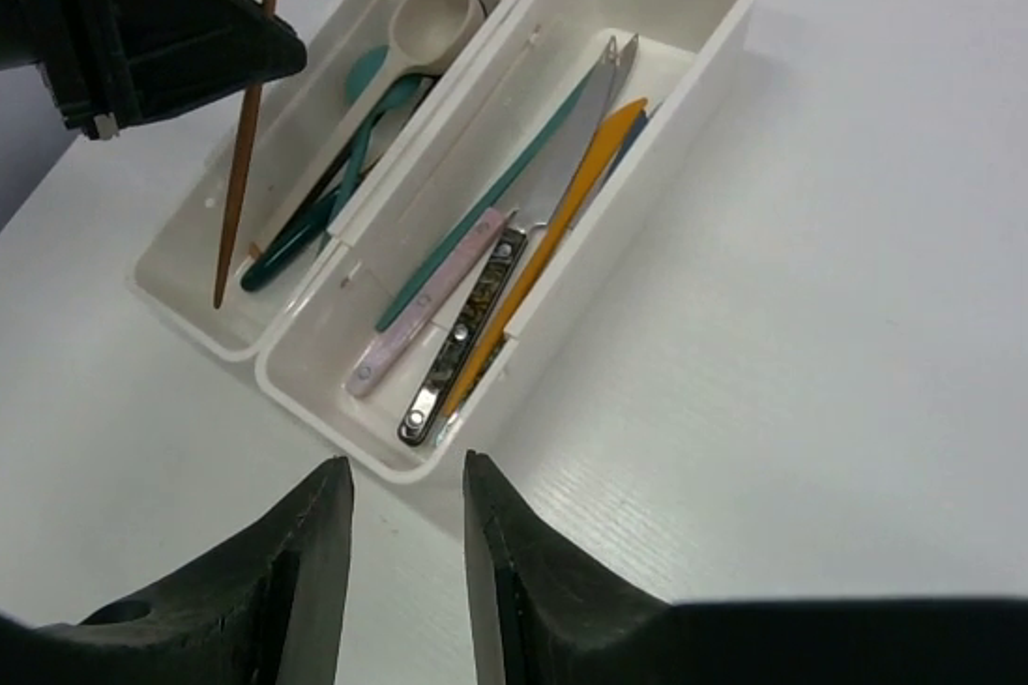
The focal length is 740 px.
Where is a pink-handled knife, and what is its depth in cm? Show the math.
Pixel: (388, 345)
Opposite edges: (351, 392), (499, 211)
Size in pixels = √((499 - 351)² + (392 - 211)²) = 234 px
Real size ≈ 11.5 cm
Depth = focal length · real size / size in pixels = 740 · 11.5 / 234 = 36.4 cm
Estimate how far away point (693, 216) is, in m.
0.345
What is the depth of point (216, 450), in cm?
38.3
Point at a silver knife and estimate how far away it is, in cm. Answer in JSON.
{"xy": [555, 167], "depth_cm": 36.6}
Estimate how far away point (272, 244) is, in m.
0.398
